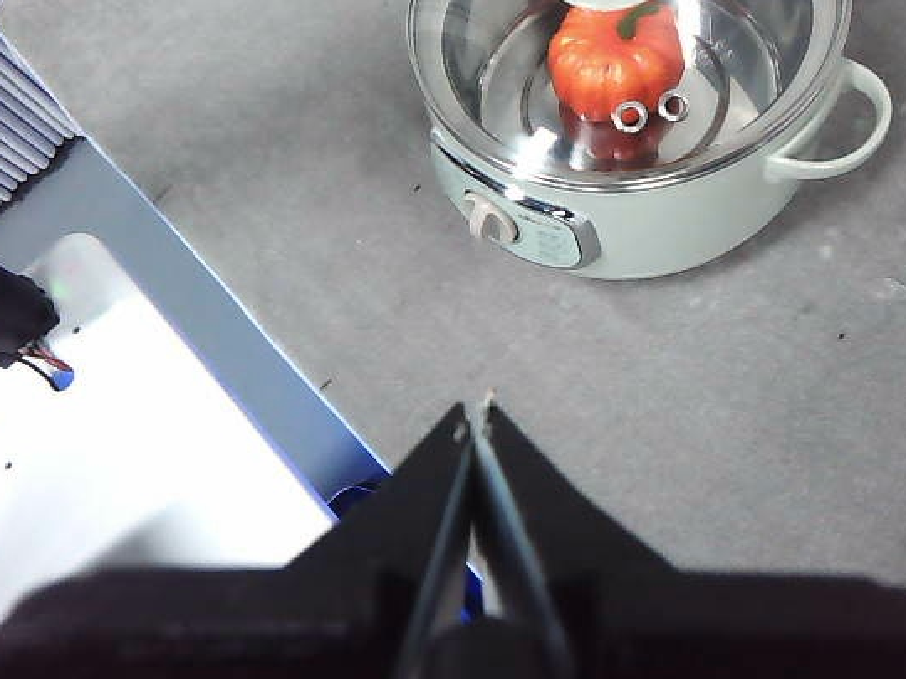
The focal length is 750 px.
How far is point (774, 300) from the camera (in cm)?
47.4
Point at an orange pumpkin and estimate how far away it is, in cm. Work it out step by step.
Location: (613, 59)
Edges: (550, 67), (682, 56)
Apparent size = √((682 - 550)² + (67 - 56)²) = 132 px
Physical size ≈ 7.8 cm
Distance from the camera = focal length × physical size / apparent size = 750 × 7.8 / 132 = 44.3 cm
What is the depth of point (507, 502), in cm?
9.5
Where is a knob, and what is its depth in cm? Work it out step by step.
Location: (489, 223)
Edges: (468, 209), (514, 240)
Apparent size = √((514 - 468)² + (240 - 209)²) = 55 px
Physical size ≈ 3.3 cm
Distance from the camera = focal length × physical size / apparent size = 750 × 3.3 / 55 = 45.0 cm
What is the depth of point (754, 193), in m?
0.41
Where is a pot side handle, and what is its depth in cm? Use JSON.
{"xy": [858, 77], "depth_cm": 39.3}
